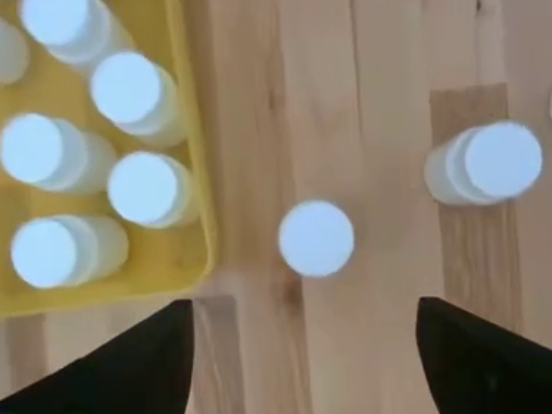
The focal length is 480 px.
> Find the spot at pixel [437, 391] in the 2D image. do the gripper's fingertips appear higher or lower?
higher
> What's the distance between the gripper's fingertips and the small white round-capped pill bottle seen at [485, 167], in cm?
15
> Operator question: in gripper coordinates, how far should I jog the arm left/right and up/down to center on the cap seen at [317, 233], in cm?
right by 1, then down by 2
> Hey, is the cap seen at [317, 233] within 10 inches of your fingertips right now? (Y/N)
Y
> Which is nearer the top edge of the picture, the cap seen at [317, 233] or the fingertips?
the cap seen at [317, 233]
